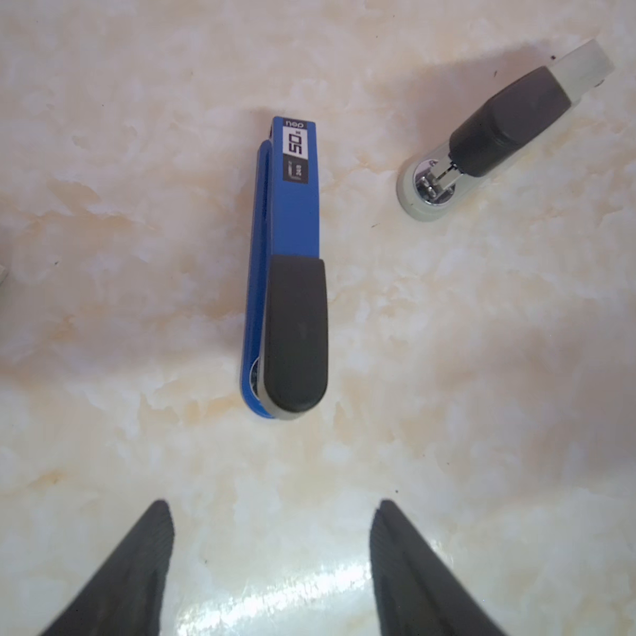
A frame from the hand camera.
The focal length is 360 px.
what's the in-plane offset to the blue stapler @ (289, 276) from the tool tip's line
Roughly 10 millimetres right and 32 millimetres up.
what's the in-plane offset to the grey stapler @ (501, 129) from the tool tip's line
Roughly 110 millimetres right and 86 millimetres up.
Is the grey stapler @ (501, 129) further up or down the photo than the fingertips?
In the photo, the grey stapler @ (501, 129) appears further up.
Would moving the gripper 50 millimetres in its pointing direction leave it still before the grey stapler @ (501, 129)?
yes
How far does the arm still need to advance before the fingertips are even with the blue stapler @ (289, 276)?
About 86 millimetres.
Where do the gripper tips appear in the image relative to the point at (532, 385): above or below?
The gripper tips appear below the point at (532, 385) in the image.
